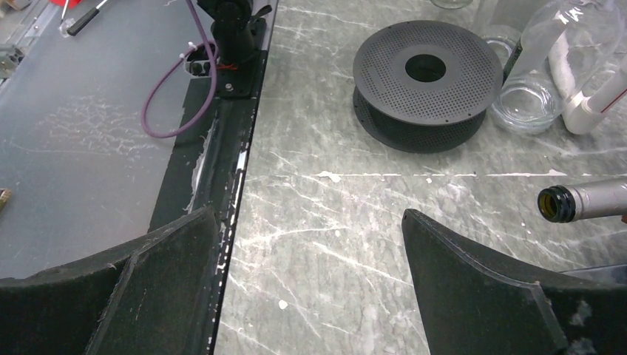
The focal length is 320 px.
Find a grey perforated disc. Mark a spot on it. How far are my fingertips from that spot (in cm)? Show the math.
Where the fingertips would meet: pixel (306, 216), depth ≈ 14.9 cm
Grey perforated disc: pixel (441, 103), depth ≈ 40.8 cm
Forward = object depth − fingertip depth = 40.8 − 14.9 = 25.9 cm
Right of the fingertips ≈ 16.1 cm
Down from the fingertips ≈ -11.1 cm
Distance = √(forward² + right² + down²) = √(25.9² + 16.1² + (-11.1)²) = 32.5 cm
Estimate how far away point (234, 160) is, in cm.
47.5
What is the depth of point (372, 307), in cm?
36.1
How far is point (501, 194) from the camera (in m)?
0.412
